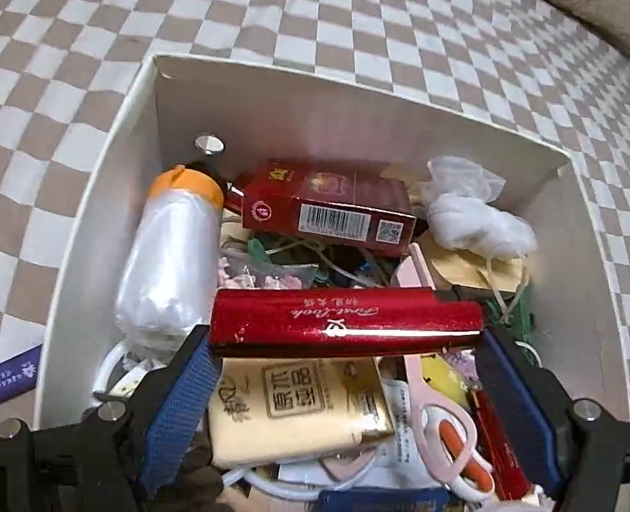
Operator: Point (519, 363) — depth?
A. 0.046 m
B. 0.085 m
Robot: B
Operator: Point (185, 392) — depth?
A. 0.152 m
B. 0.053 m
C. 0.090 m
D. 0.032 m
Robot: C
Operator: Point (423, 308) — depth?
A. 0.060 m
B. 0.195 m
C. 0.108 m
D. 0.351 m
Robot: C
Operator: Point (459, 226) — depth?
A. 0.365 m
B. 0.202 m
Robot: B
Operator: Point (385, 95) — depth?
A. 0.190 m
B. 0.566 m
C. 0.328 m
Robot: A
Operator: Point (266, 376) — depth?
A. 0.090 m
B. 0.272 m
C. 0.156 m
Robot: C
